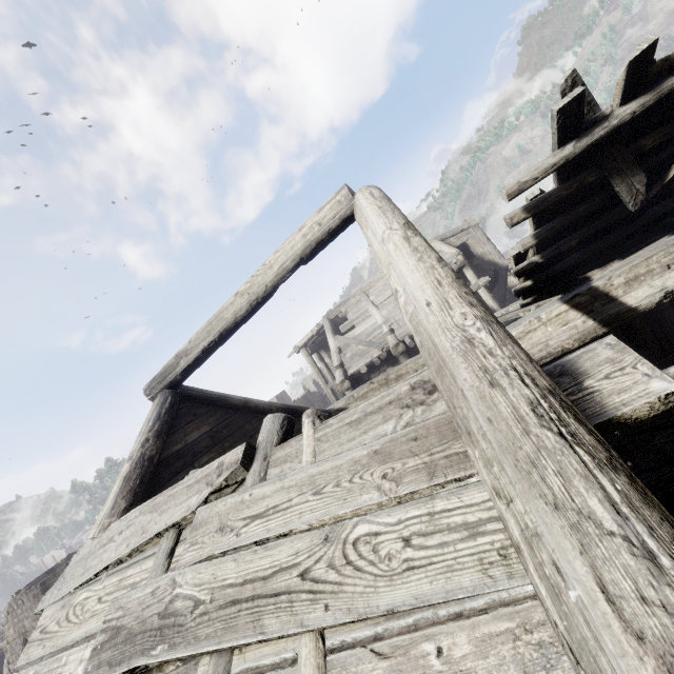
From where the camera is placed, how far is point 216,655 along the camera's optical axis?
175cm

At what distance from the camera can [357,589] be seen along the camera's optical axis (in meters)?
1.49

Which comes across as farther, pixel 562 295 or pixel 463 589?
pixel 562 295

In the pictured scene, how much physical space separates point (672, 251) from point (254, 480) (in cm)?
702

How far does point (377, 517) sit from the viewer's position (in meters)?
1.71

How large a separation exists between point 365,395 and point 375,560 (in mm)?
8180

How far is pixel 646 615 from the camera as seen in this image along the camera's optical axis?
810 mm

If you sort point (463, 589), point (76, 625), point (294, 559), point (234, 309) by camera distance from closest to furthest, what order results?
point (463, 589) → point (294, 559) → point (76, 625) → point (234, 309)

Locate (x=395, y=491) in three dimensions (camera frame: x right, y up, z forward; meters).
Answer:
(0.31, -0.81, 1.77)

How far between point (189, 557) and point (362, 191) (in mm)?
4043

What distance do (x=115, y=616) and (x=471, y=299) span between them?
2.99 meters

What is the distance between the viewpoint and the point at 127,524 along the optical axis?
3129 millimetres

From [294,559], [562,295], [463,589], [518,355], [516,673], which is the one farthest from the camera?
[562,295]

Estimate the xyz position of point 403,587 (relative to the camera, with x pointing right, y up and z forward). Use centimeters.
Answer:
(28, -104, 140)

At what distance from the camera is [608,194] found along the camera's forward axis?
549cm

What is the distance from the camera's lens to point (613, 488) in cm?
103

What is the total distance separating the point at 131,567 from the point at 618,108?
24.6ft

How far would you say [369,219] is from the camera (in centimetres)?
355

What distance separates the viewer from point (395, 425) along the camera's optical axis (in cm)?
218

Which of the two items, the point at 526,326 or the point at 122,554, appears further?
the point at 526,326

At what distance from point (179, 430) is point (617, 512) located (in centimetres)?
603

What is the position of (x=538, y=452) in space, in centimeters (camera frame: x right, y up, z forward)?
(70, -40, 118)
